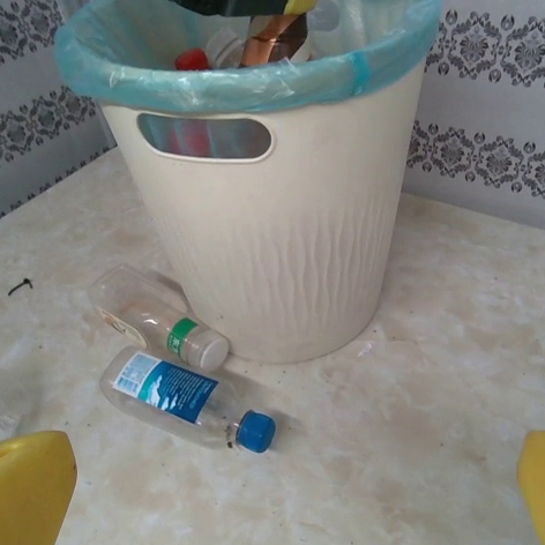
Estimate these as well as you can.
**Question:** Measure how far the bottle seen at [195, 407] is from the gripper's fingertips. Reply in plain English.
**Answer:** Distance is 299 millimetres.

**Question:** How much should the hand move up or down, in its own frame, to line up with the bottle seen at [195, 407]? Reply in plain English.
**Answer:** The up/down offset of the bottle seen at [195, 407] from the tool axis, in the gripper's frame, is 183 millimetres down.

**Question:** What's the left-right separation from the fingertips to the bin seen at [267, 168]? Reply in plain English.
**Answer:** It comes to 17 millimetres left.

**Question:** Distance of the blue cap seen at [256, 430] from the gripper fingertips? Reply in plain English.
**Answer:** The fingertips are 293 millimetres from the blue cap seen at [256, 430].

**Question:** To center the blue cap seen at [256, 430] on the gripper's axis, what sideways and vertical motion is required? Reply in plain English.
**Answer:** Aligning the claw with the blue cap seen at [256, 430] in the end effector's frame takes 31 millimetres left and 198 millimetres down.

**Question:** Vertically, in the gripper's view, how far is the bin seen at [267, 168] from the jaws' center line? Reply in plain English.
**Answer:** Around 13 millimetres up, I think.

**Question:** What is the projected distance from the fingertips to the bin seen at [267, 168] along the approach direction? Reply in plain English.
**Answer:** Around 219 millimetres forward.

